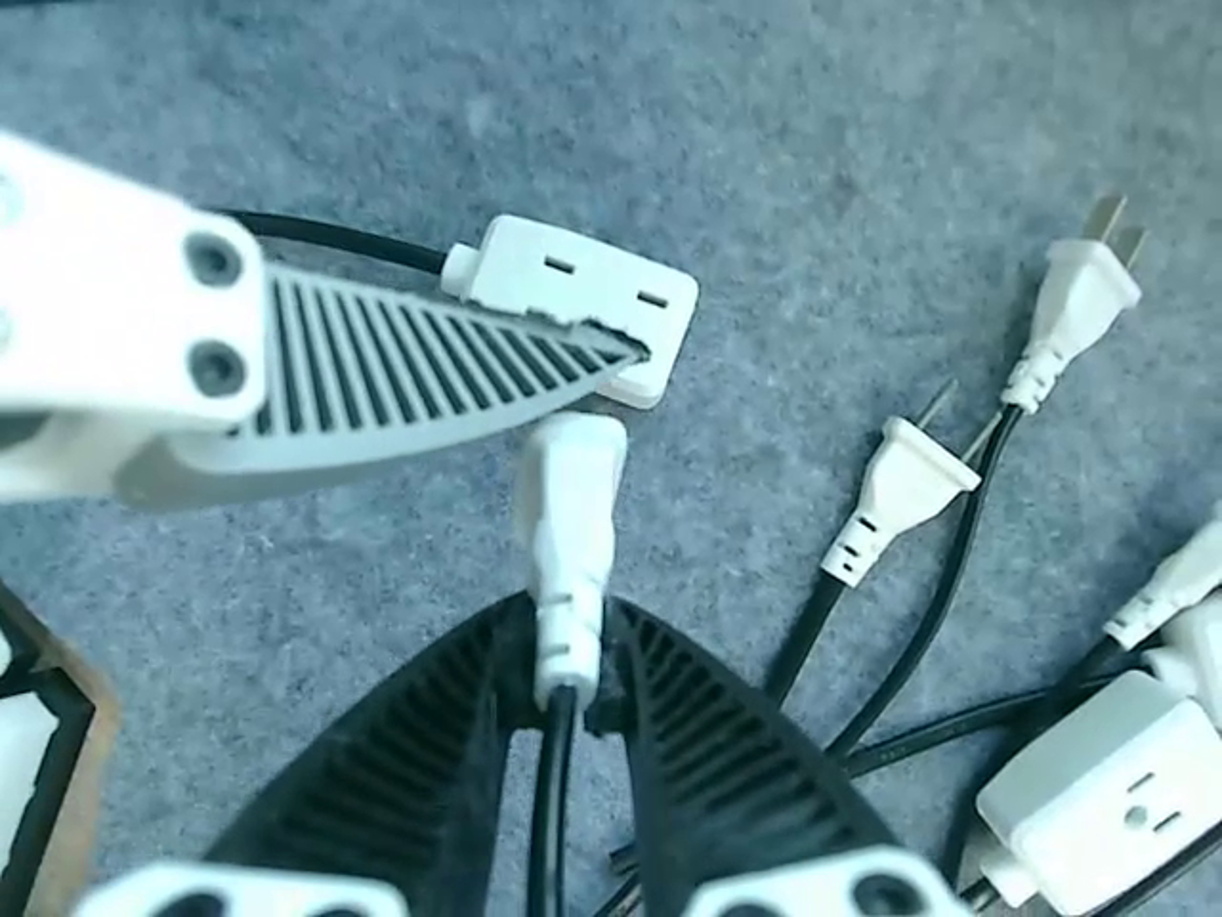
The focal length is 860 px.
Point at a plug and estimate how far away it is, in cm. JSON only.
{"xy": [1089, 287], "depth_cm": 19.7}
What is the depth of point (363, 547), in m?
0.199
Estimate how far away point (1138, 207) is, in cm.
21.4
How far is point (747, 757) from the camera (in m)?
0.094
